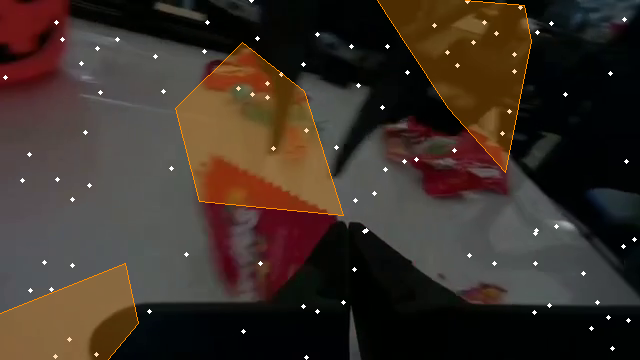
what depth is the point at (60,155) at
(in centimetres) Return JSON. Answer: {"answer_cm": 24.8}
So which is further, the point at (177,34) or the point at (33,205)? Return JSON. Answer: {"answer": "point at (177,34)"}
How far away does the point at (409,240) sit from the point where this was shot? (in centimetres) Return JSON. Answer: {"answer_cm": 28.8}
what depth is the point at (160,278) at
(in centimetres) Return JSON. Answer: {"answer_cm": 19.7}
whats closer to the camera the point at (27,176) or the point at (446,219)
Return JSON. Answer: {"answer": "point at (27,176)"}
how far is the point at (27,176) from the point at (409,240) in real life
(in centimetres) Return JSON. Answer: {"answer_cm": 29.7}
